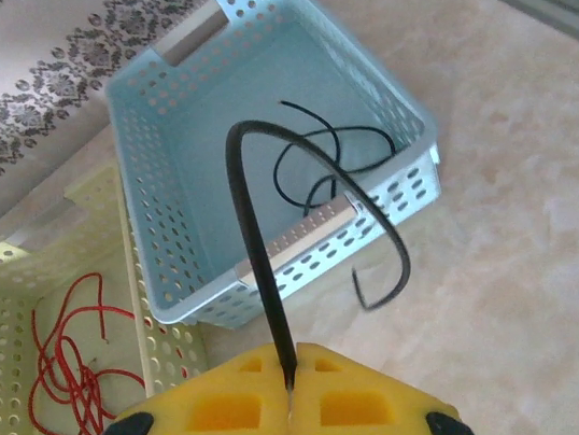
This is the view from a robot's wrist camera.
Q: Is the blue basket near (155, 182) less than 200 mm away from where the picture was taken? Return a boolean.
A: False
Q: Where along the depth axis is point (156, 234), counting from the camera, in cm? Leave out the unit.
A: 33
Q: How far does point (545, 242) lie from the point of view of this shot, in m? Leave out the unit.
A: 0.26
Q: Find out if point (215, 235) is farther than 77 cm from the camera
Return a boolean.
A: False
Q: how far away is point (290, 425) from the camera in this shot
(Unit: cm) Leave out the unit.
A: 6
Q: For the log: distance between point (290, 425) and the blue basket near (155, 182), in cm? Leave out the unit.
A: 35
